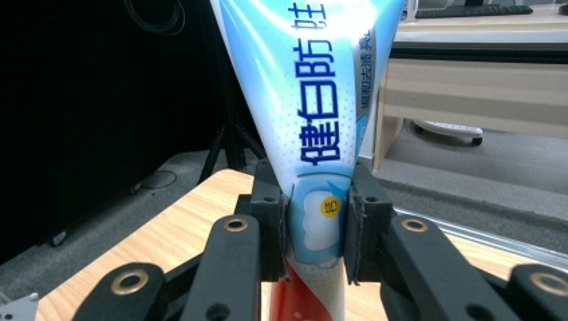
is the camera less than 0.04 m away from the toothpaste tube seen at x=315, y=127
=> No.
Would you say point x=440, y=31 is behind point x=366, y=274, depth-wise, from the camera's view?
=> Yes.
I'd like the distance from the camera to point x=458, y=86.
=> ~1.23 m.
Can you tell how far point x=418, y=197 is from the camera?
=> ~1.41 m.
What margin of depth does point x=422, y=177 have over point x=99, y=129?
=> ~0.29 m.
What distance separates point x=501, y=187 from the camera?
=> ~1.41 m.
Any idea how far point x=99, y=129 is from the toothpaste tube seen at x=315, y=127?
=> ~1.42 m.
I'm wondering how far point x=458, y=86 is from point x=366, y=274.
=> ~1.41 m.
